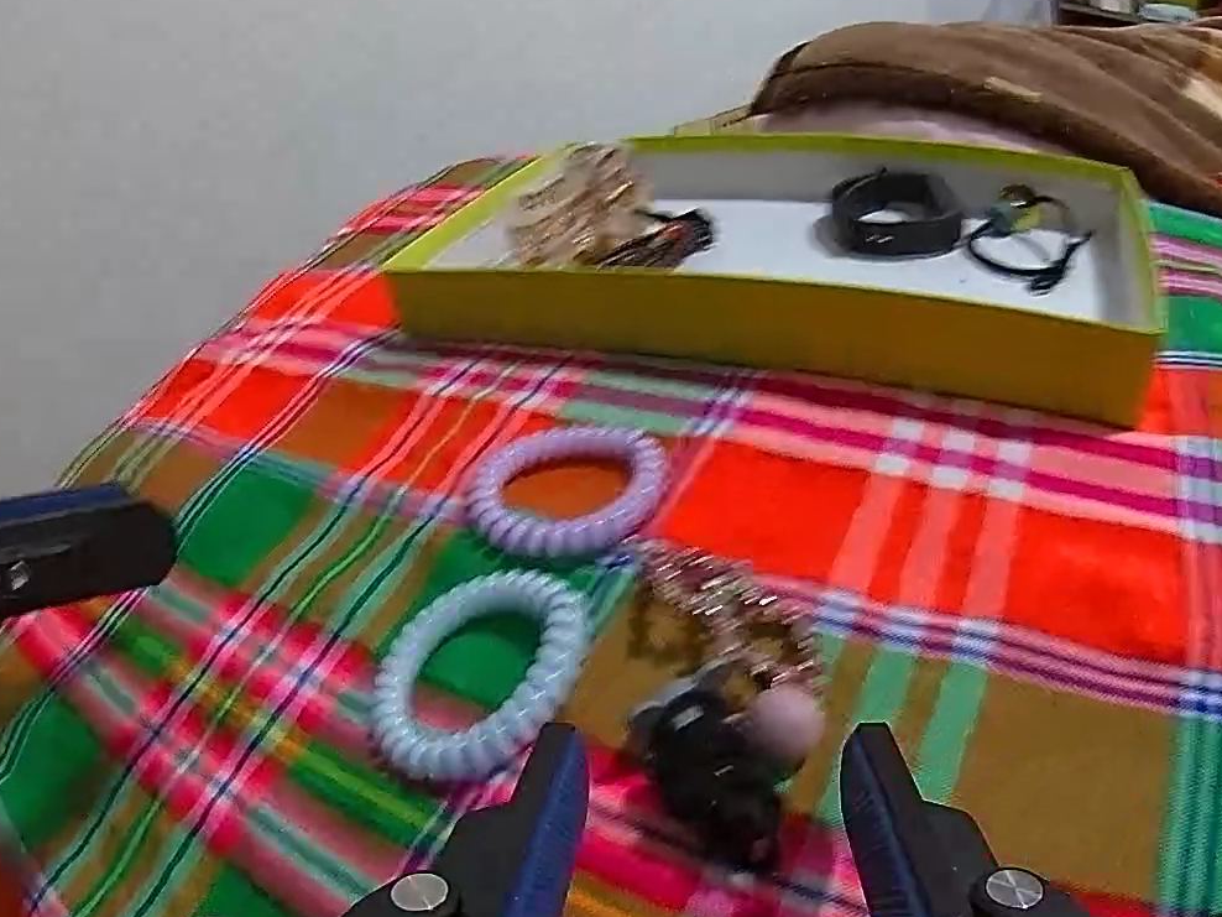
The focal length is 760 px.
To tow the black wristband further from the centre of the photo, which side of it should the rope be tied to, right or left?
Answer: Right
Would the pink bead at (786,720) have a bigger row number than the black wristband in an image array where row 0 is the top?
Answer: Yes
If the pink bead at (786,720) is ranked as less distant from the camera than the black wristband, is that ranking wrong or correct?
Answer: Correct
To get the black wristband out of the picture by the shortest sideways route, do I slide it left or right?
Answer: Right
